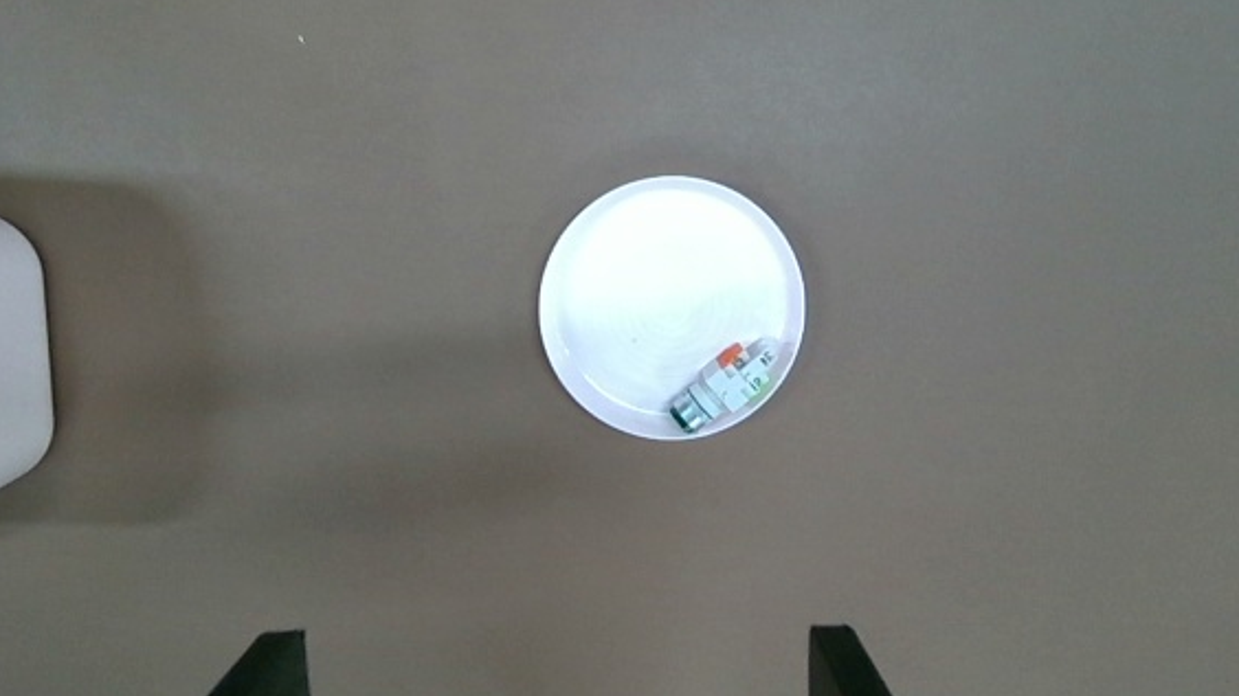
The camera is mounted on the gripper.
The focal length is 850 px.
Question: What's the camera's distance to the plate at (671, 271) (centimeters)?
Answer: 59.8 centimeters

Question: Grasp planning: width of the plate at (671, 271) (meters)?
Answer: 0.185 meters

